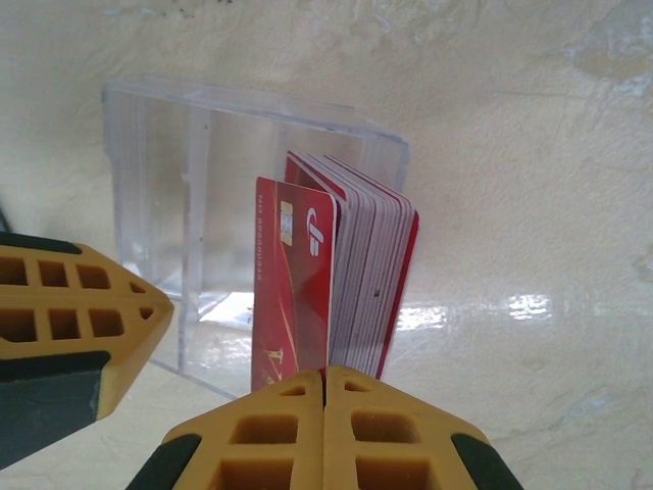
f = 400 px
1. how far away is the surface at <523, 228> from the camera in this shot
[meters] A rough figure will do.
0.16
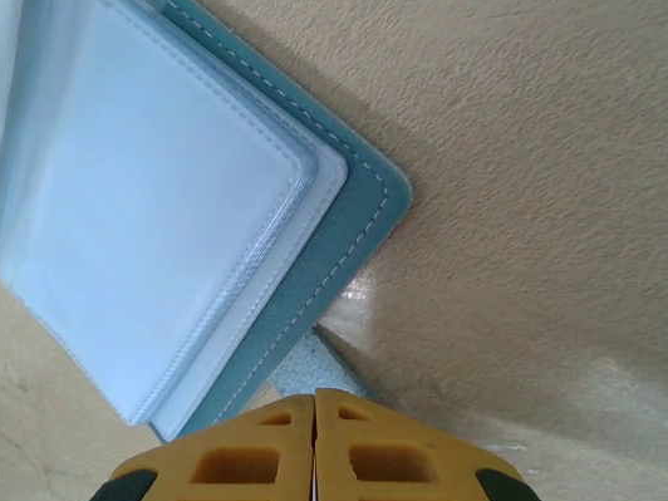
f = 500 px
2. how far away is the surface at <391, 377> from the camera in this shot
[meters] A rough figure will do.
0.10
